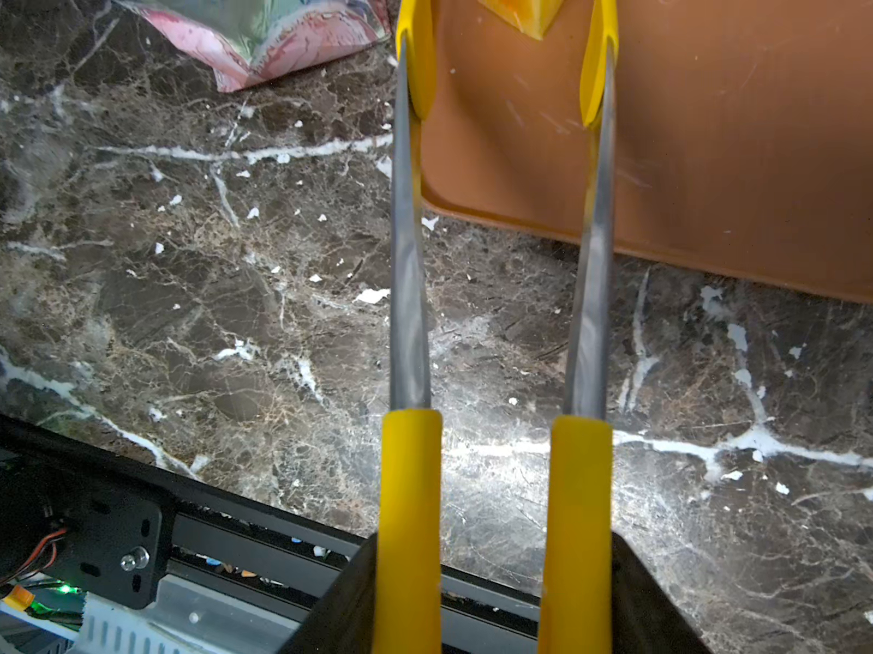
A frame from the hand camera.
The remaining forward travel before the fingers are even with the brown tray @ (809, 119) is 14.3 centimetres.
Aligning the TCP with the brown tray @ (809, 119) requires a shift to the right.
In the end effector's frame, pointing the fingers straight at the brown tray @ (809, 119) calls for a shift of 15.4 centimetres right and 9.7 centimetres up.
